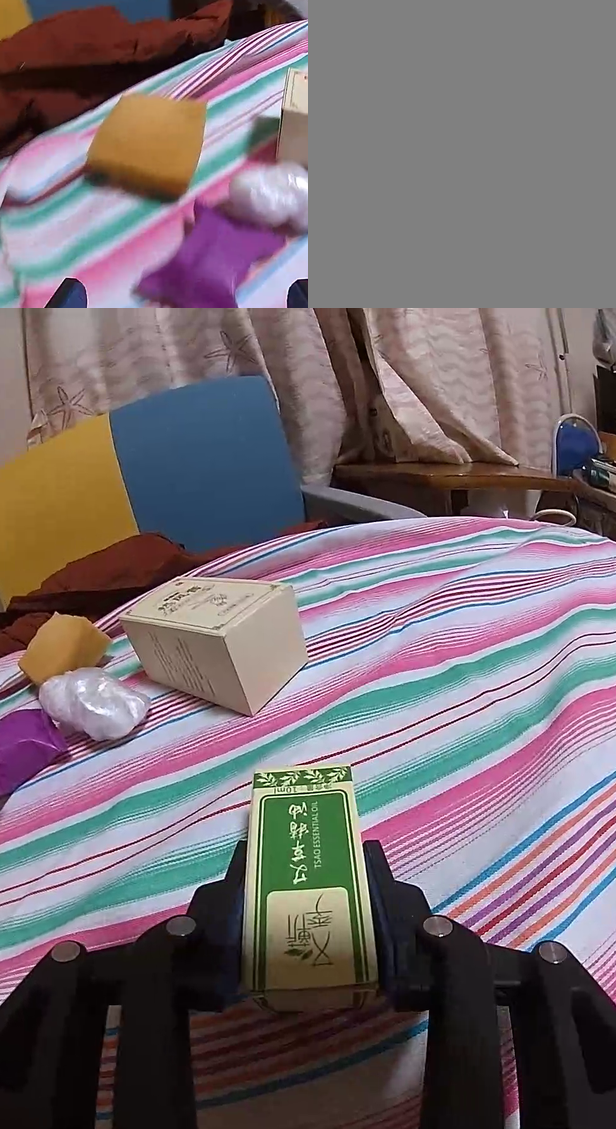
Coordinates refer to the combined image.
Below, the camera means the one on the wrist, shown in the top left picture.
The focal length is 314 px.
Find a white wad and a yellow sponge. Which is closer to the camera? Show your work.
White wad: pixel (275, 196), depth ≈ 16.0 cm
Yellow sponge: pixel (150, 145), depth ≈ 18.9 cm
Comparison: 16.0 < 18.9
Closer to the camera: white wad
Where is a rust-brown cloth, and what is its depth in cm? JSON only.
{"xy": [14, 104], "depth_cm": 31.0}
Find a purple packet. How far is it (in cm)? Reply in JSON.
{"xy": [211, 273], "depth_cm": 14.4}
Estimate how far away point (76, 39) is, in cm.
32.8
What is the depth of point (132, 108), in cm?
19.5
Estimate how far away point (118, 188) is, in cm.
21.3
